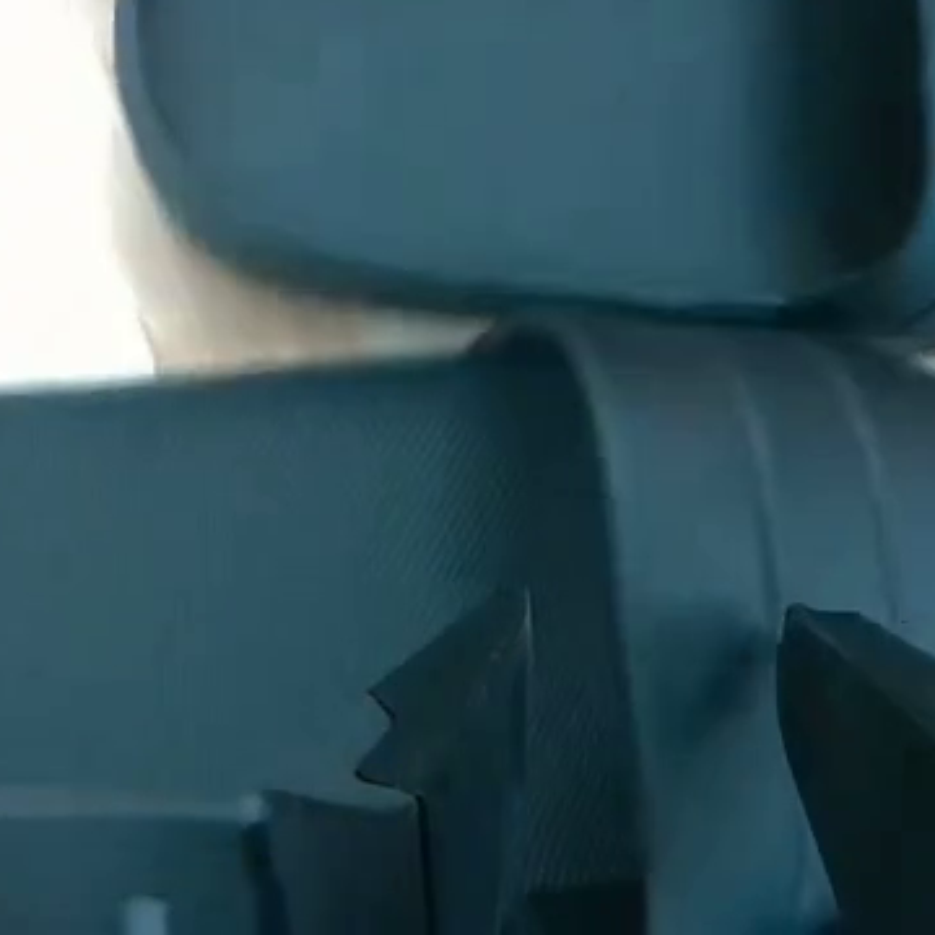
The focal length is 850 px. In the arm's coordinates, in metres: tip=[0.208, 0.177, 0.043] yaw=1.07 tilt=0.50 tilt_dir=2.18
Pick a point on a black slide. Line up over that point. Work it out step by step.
Black slide: pixel (520, 549)
Spot straight below the gripper: (652, 616)
Error right in the image ≈ -0.012 m
Error up in the image ≈ 0.008 m
Image right, in the arm's axes = (cos(yaw), sin(yaw)) = (cos(1.07), sin(1.07)) = (0.480, 0.877)
Image up, in the arm's axes = (-sin(yaw), cos(yaw)) = (-0.877, 0.480)
Move = error right × image right + error up × image up = -0.012 × (0.480, 0.877) + 0.008 × (-0.877, 0.480) = (-0.013, -0.007) m
Goal = tip + move = (0.208, 0.177) + (-0.013, -0.007) = (0.195, 0.170) m
Distance to move = √((-0.013)² + (-0.007)²) = 0.015 m
Already lined up (within 0.02 m)? 0.015 < 0.02, so yes
